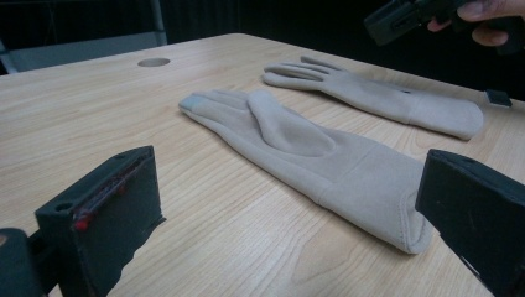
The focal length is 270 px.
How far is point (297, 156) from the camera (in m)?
0.22
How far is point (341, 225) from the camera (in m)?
0.17
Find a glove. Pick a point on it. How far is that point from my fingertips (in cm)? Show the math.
Where the fingertips would meet: pixel (285, 166), depth ≈ 11.4 cm
Glove: pixel (448, 115), depth ≈ 27.0 cm
Forward = object depth - fingertip depth = 27.0 - 11.4 = 15.6 cm
Right of the fingertips ≈ 17.9 cm
Down from the fingertips ≈ -4.1 cm
Distance = √(forward² + right² + down²) = √(15.6² + 17.9² + (-4.1)²) = 24.1 cm
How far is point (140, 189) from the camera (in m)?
0.08
